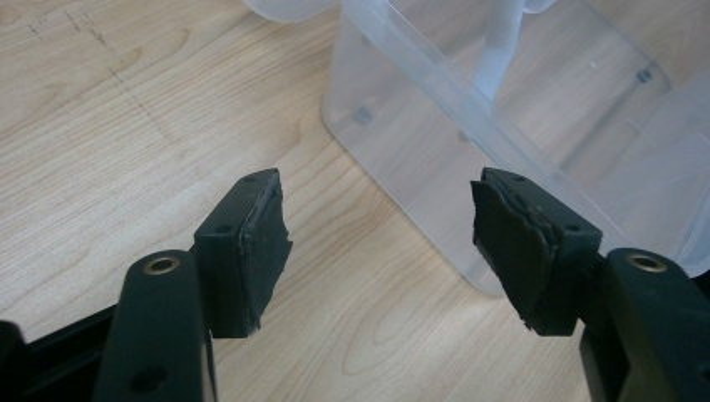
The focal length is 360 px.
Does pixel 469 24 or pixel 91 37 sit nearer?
pixel 91 37

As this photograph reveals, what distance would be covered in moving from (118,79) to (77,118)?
3.2cm

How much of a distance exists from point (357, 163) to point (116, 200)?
135 millimetres

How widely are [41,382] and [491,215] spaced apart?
0.099m

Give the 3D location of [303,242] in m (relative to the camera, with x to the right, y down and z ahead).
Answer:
(-0.027, 0.023, 0.202)

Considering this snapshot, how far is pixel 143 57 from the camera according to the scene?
0.221 m

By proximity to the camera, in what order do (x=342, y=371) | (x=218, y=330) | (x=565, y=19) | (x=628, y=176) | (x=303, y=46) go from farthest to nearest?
(x=565, y=19), (x=628, y=176), (x=303, y=46), (x=342, y=371), (x=218, y=330)

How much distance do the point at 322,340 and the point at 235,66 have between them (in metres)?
0.177

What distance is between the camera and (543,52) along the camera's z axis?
0.309 metres

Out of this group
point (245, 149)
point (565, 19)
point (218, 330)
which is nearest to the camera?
point (218, 330)

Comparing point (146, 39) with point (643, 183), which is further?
point (643, 183)

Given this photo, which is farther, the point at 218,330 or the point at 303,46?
the point at 303,46

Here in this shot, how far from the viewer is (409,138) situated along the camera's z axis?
7.03 inches

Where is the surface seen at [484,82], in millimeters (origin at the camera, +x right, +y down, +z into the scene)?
(48, -43, 132)

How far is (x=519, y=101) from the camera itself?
0.280 metres

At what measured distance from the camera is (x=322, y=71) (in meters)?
0.249

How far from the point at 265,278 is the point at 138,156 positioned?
0.155 m

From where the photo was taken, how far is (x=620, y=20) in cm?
35.4

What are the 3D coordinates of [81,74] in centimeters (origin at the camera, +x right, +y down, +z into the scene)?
(-15.8, -7.3, 20.8)

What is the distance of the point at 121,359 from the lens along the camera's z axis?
0.051 meters

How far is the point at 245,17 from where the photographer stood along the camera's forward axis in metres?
0.251

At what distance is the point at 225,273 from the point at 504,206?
6.7 centimetres

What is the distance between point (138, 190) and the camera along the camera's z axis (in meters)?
0.191
